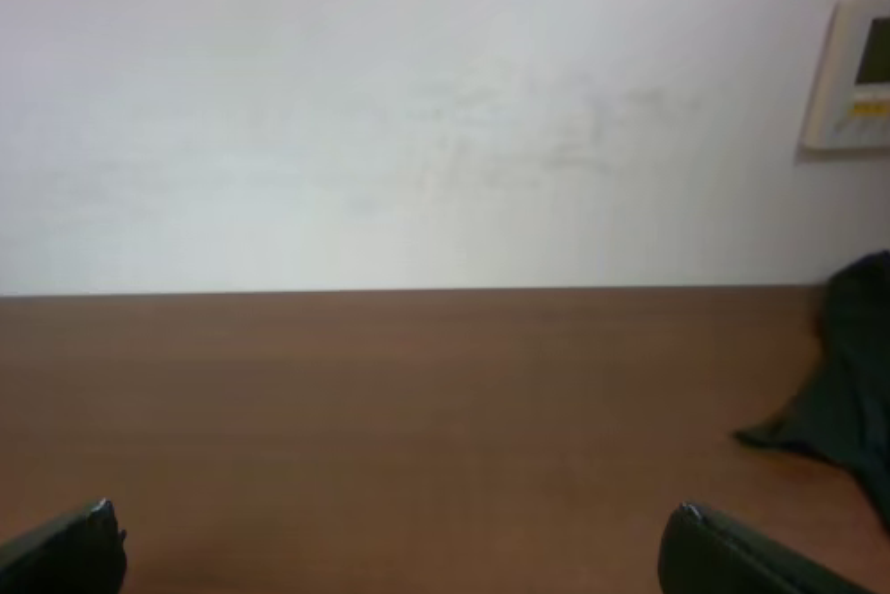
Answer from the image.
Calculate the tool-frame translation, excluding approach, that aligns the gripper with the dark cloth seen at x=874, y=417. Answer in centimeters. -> The alignment correction needed for the dark cloth seen at x=874, y=417 in the tool frame is 31.5 cm right and 14.6 cm down.
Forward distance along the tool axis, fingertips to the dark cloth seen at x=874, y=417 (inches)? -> The dark cloth seen at x=874, y=417: 9.6 in.
